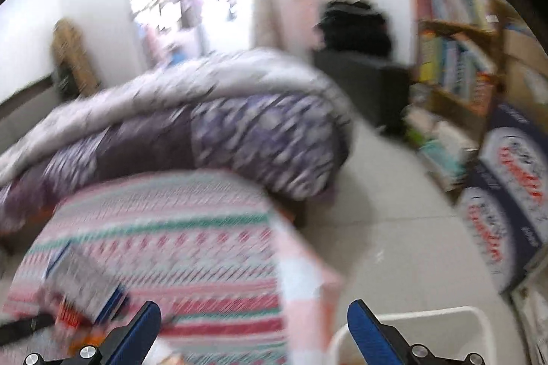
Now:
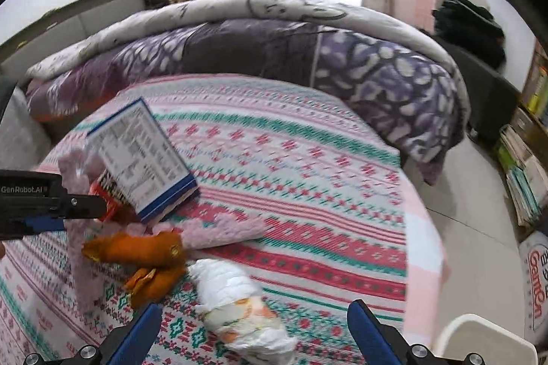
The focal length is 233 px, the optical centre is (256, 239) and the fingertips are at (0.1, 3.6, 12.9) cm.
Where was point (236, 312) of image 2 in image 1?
out of view
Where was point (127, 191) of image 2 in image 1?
[83, 307]
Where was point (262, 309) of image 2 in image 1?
[178, 362]
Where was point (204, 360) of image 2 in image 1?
out of view
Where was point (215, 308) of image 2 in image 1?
out of view
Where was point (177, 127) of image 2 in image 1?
[103, 246]
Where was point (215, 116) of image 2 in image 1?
[127, 230]
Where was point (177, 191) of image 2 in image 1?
[115, 298]
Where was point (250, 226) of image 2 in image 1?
[164, 310]
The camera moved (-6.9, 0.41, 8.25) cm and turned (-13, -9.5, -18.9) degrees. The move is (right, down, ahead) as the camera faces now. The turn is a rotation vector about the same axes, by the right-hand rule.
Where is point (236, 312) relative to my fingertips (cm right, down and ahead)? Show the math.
In image 1: out of view, so can't triangulate
Depth by eye ≈ 12.8 cm
Right of the camera ≈ -1.1 cm
Down from the camera ≈ 4.2 cm
Offset = (right, down, depth) - fingertips = (-1.1, 4.2, 12.8) - (0.1, 3.6, 12.9) = (-1.2, 0.6, -0.1) cm
Between the fingers? yes
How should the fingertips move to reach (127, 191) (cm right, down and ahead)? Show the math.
In image 1: (83, 307)
Lens distortion: too large to triangulate
Depth by eye ≈ 16.2 cm
Right of the camera ≈ -10.2 cm
Down from the camera ≈ -3.8 cm
Offset = (right, down, depth) - fingertips = (-10.2, -3.8, 16.2) - (0.1, 3.6, 12.9) = (-10.3, -7.4, 3.3) cm
Between the fingers? no
